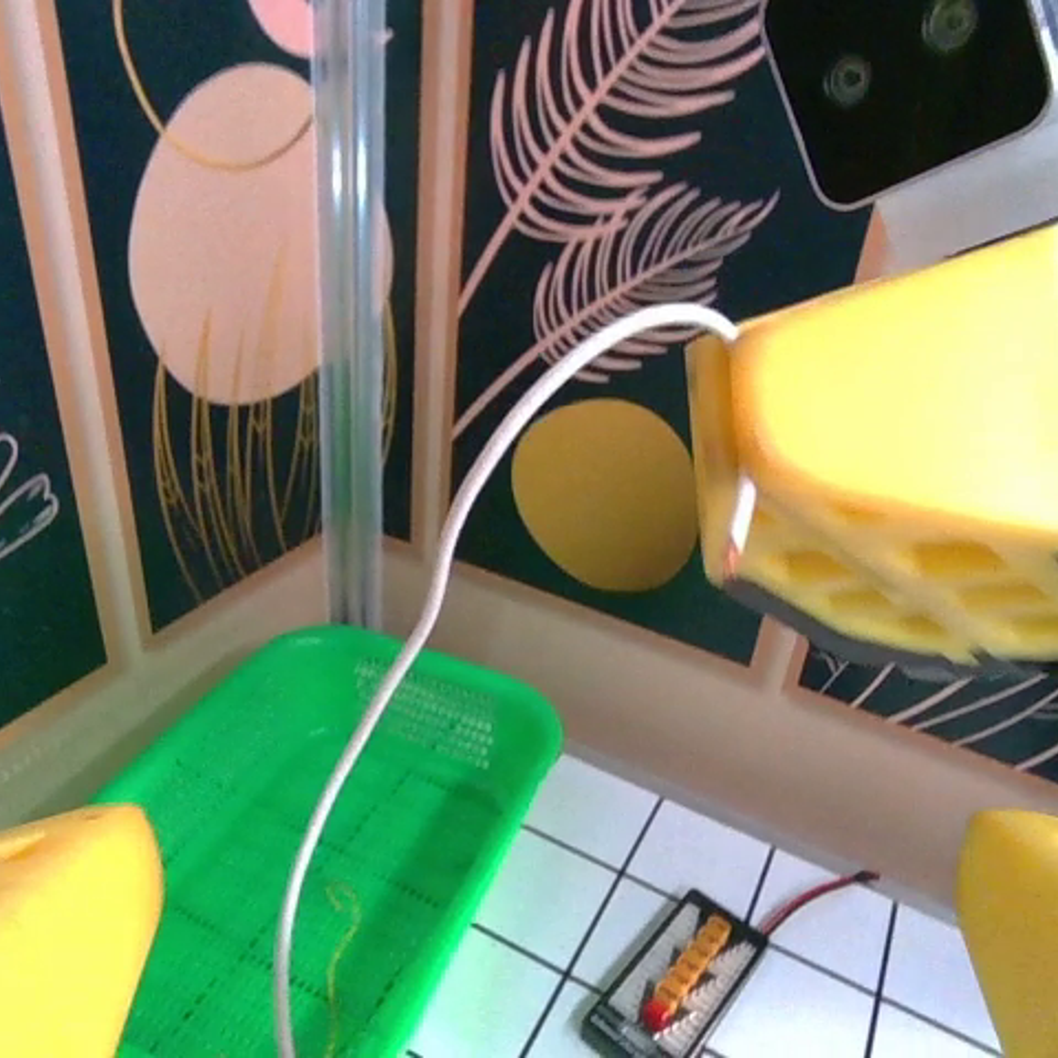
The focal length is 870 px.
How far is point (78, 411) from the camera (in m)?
0.58
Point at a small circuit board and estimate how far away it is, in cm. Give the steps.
Location: (682, 981)
Edge pixels: (630, 960), (720, 1019)
Size in the image = √((720 − 630)² + (1019 − 960)²) = 108 px
Physical size ≈ 6.9 cm
Depth = focal length × physical size ÷ size in the image = 870 × 6.9 ÷ 108 = 55.6 cm
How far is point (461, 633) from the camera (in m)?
0.89
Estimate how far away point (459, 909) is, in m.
0.54
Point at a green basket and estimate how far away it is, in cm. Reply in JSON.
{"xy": [422, 827], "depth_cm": 69.8}
